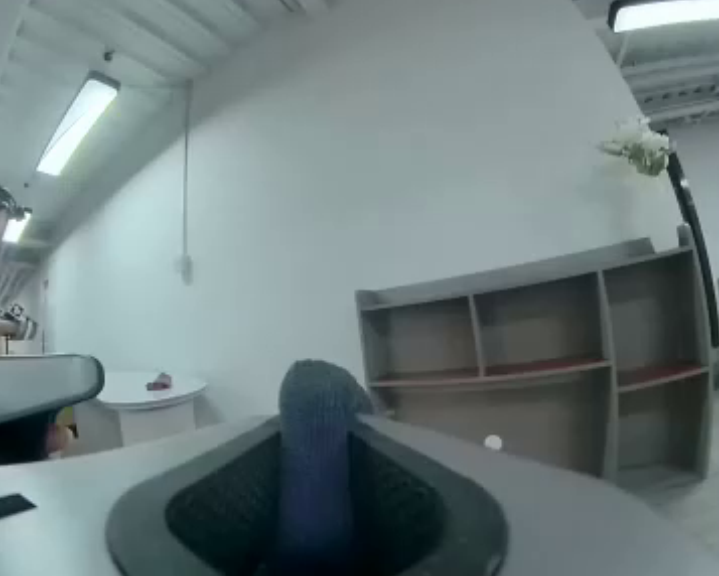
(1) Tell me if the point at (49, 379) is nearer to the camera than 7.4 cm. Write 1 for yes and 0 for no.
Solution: 0
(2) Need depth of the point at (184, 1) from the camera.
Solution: ~98 cm.
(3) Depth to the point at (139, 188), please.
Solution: ~164 cm.
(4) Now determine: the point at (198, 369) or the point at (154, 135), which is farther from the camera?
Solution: The point at (154, 135).
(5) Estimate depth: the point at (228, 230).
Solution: ~125 cm.
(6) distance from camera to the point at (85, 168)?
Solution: ~193 cm.
